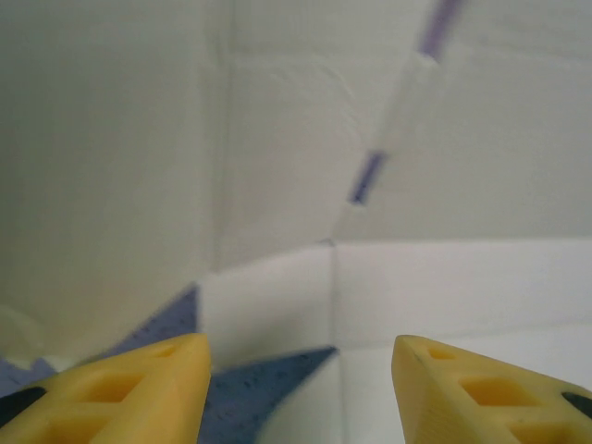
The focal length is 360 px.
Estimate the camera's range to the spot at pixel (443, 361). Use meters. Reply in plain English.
About 0.075 metres.
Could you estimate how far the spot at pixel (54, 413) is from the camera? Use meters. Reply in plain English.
Approximately 0.058 metres.
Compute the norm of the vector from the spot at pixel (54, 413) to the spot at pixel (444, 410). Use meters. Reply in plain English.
roughly 0.065 metres
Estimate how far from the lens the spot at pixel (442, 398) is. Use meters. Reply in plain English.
It's 0.063 metres away.
